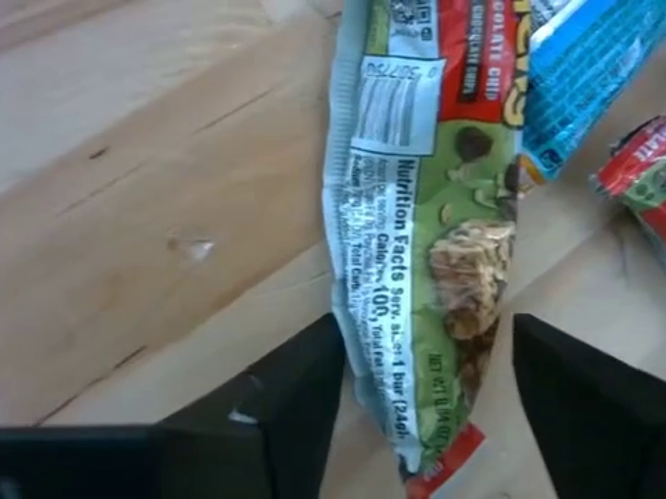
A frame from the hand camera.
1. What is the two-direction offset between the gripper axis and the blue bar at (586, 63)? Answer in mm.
Right: 34 millimeters, up: 61 millimeters.
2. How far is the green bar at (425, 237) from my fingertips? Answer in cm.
2.7 centimeters.
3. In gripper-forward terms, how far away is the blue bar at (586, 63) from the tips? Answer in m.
0.011 meters.
